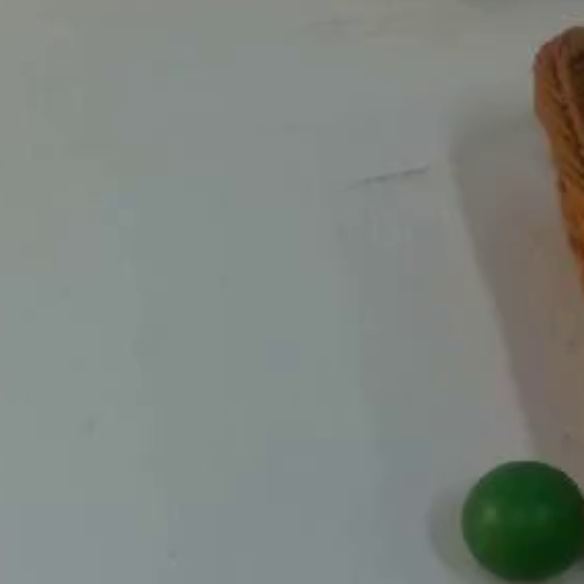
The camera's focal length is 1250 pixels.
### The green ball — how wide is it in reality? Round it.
4cm

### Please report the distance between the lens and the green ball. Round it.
44cm

